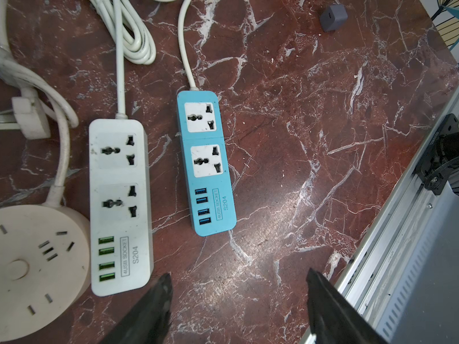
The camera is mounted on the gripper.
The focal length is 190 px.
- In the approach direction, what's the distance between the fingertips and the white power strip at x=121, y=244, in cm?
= 7.4
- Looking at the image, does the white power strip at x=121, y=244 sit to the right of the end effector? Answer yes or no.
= No.
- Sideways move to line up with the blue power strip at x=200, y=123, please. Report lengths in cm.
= 4.8 left
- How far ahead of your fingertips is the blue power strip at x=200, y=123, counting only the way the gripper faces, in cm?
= 16.6
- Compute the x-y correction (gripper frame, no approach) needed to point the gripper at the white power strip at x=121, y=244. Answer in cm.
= 11.5 left; 5.5 down
